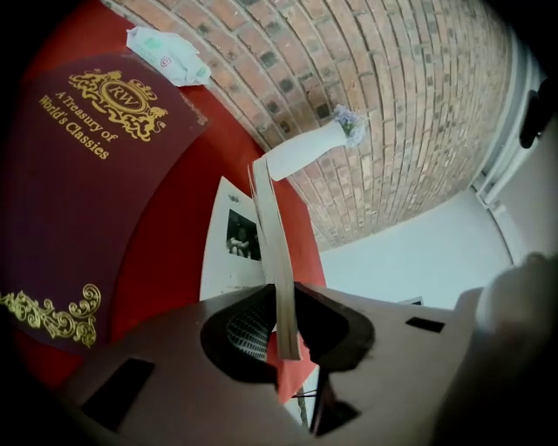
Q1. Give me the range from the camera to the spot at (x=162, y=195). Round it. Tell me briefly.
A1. Around 10 centimeters.

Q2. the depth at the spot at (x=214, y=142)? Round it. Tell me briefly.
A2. Approximately 19 centimeters.

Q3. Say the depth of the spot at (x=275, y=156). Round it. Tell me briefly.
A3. Approximately 34 centimeters.

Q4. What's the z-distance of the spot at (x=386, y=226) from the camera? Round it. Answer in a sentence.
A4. I'd say 108 centimeters.

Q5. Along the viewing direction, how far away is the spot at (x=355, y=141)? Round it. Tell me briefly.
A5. Approximately 28 centimeters.

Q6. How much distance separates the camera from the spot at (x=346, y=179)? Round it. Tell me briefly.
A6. Roughly 56 centimeters.

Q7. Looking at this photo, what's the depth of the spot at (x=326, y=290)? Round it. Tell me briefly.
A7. Depth: 8 centimeters.

